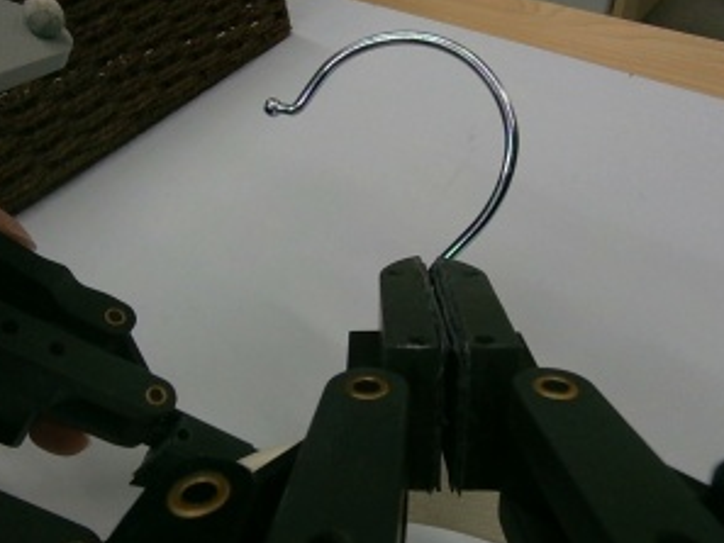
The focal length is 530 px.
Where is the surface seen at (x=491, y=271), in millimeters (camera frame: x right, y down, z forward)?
(57, 0, 232)

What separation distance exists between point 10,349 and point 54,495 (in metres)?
0.112

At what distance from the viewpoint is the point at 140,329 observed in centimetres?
24.2

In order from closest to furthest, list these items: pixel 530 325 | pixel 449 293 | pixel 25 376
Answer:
pixel 449 293 < pixel 25 376 < pixel 530 325

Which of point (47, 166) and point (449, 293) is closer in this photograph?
point (449, 293)

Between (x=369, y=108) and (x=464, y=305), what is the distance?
25.8 cm

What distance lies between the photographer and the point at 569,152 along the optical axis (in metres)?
0.271

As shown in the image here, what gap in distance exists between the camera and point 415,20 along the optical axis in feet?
1.239

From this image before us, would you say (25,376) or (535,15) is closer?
(25,376)

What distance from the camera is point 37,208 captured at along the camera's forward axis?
0.306 meters

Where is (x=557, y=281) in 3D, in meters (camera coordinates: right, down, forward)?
(0.084, 0.004, 0.224)

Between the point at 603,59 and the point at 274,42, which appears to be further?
the point at 274,42

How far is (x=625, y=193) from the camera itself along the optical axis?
249mm

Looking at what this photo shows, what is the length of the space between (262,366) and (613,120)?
22.3cm

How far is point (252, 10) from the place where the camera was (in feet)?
1.156

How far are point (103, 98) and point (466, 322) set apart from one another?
0.979 feet

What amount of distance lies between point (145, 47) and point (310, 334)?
0.207 meters

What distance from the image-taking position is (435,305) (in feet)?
0.297

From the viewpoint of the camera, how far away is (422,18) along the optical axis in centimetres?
38.0

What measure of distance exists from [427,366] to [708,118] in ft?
0.908

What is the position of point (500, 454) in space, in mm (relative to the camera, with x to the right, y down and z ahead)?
(21, 27, 78)

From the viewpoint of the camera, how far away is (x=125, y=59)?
0.305 m

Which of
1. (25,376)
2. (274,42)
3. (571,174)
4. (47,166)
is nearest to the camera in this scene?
(25,376)
